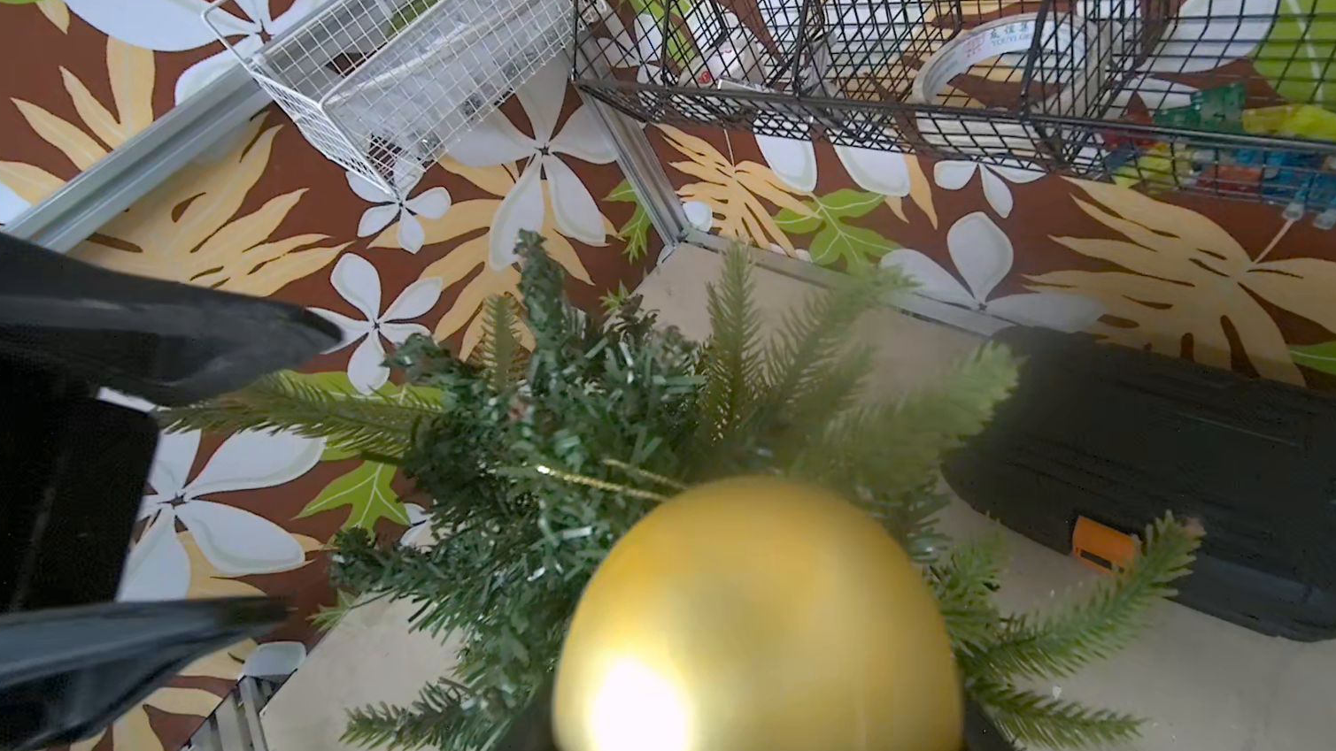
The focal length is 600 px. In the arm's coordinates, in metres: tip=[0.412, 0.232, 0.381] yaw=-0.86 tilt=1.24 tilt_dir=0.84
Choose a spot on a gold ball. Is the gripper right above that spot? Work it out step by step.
Gold ball: pixel (758, 684)
Spot straight below the gripper: (751, 705)
Error right in the picture ≈ 0.012 m
Error up in the picture ≈ -0.008 m (as if seen from straight overhead; perspective puts the point's pixel above the landing spot)
Picture right, in the arm's axes = (cos(yaw), sin(yaw)) = (cos(-0.86), sin(-0.86)) = (0.652, -0.758)
Picture up, in the arm's axes = (-sin(yaw), cos(yaw)) = (0.758, 0.652)
Move = error right * picture right + error up * picture up = 0.012 * (0.652, -0.758) + (-0.008) * (0.758, 0.652) = (0.002, -0.014) m
Goal = tip + move = (0.412, 0.232) + (0.002, -0.014) = (0.414, 0.218) m
Length of the move = sqrt(0.002^2 + (-0.014)^2) = 0.014 m
Lined up (within 0.02 m)? 0.014 < 0.02, so yes
